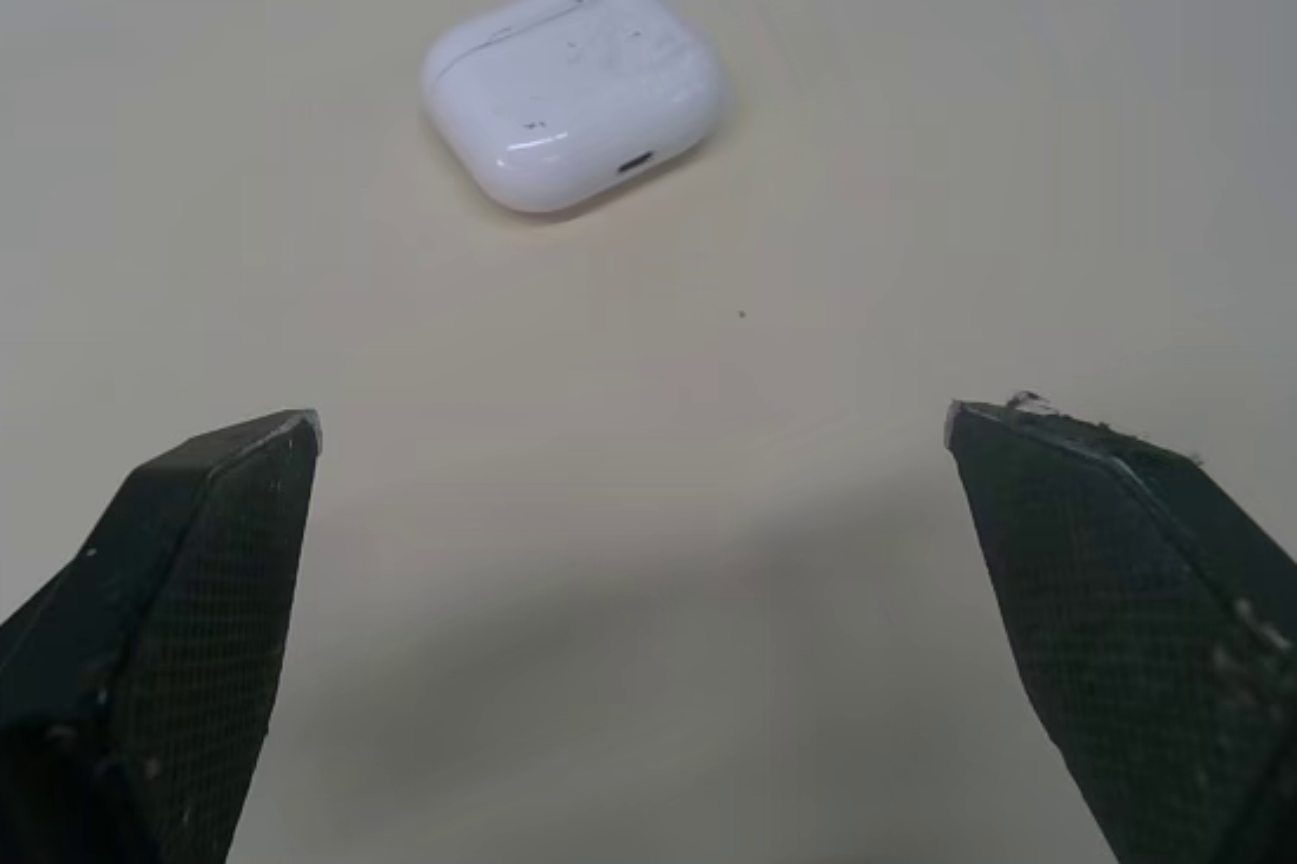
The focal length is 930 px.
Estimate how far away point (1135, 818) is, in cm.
6.9
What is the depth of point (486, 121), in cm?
15.7
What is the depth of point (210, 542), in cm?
7.1
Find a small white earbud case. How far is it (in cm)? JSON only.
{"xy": [575, 88], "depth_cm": 15.7}
